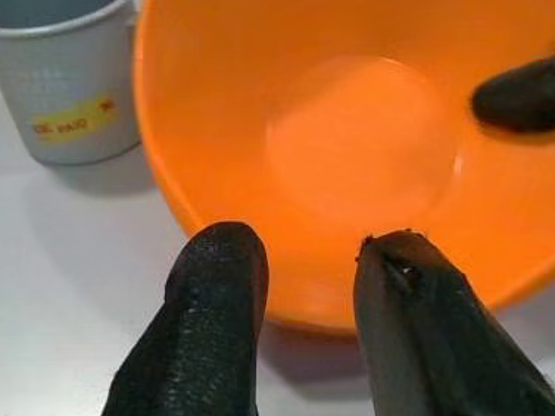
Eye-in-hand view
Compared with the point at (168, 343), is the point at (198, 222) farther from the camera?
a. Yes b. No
a

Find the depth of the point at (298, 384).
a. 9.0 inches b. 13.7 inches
a

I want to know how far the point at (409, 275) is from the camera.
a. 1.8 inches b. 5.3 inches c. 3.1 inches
c

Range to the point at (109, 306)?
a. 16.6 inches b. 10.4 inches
b

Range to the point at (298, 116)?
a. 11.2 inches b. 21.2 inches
a

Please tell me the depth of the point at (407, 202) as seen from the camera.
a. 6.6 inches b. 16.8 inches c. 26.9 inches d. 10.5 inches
d

